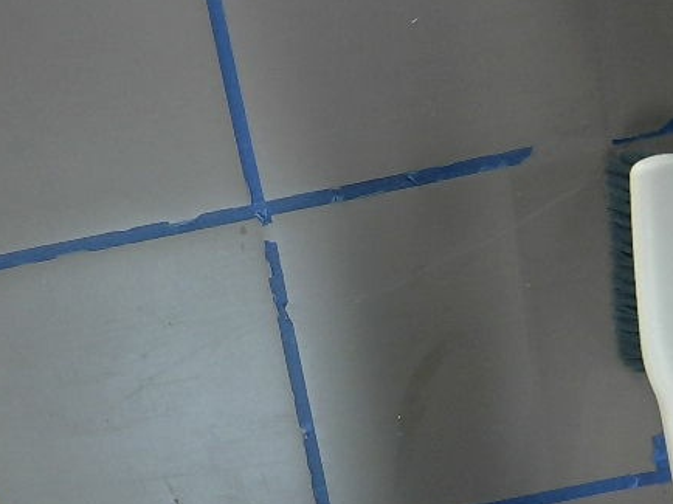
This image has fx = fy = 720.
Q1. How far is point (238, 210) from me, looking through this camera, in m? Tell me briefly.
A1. Point (238, 210) lies at roughly 0.485 metres from the camera.

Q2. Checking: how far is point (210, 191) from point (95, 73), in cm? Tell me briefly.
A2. The distance separating point (210, 191) and point (95, 73) is roughly 10.7 centimetres.

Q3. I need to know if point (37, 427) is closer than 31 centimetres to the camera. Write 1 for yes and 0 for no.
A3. 0

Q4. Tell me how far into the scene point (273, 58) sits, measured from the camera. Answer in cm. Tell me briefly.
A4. The estimated depth of point (273, 58) from the camera is 47.8 centimetres.

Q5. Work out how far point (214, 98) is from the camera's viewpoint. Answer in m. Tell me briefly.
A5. Seen from the camera, point (214, 98) lies at a depth of 0.479 metres.

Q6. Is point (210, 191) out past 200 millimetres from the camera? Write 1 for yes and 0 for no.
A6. 1

